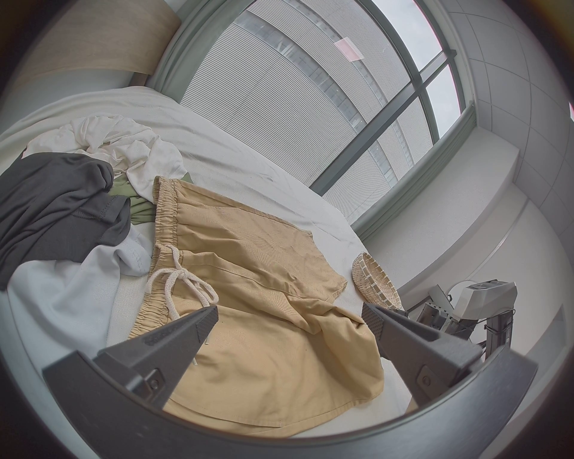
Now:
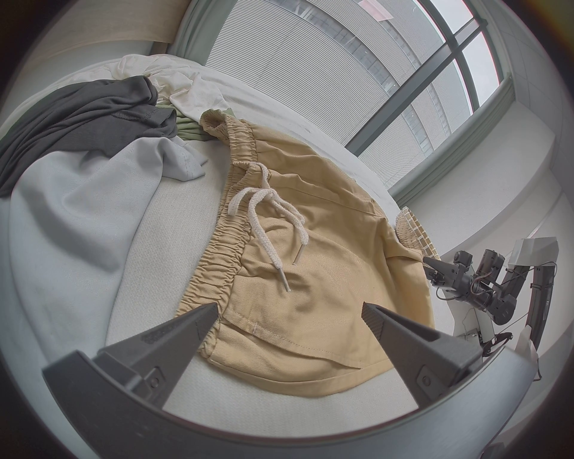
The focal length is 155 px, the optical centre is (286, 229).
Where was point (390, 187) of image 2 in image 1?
[354, 221]
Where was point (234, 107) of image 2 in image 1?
[193, 169]
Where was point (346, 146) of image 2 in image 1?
[312, 184]
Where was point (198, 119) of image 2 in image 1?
[151, 198]
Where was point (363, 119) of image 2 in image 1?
[327, 161]
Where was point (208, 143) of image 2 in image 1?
hidden
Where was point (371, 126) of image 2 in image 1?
[335, 167]
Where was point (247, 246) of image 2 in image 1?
hidden
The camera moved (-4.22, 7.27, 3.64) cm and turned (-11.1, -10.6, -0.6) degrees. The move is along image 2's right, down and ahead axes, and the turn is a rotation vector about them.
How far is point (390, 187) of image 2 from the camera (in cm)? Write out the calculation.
Same point in image 1: (354, 221)
Lens distortion: too large to triangulate
Depth by eye ≈ 154.0 cm
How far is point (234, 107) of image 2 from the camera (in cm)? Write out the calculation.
Same point in image 1: (193, 169)
Lens distortion: too large to triangulate
Depth by eye ≈ 31.3 cm
